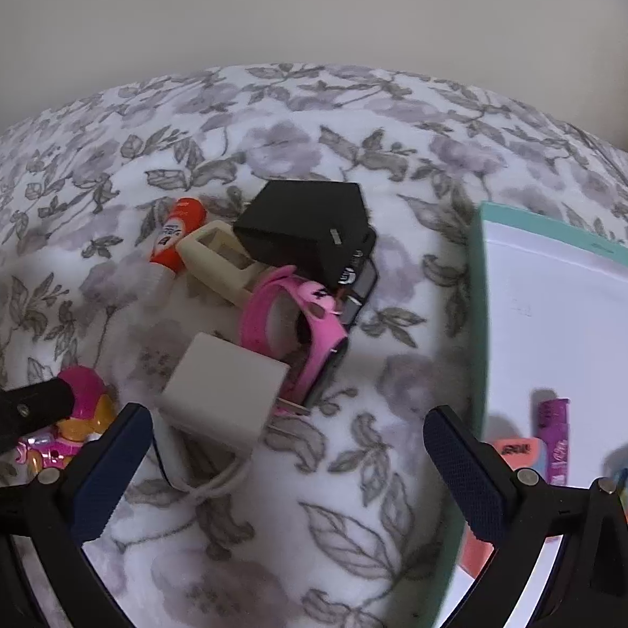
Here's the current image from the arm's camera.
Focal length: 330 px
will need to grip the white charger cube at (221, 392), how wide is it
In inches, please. Probably around 1.6 in.
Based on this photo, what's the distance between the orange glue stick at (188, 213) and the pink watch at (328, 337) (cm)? My estimate is 13.0 cm.
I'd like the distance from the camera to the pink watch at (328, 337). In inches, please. Close to 5.0 in.
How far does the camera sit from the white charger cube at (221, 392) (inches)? Estimated at 4.9 in.
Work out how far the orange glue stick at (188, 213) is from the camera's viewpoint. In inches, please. Around 7.9 in.
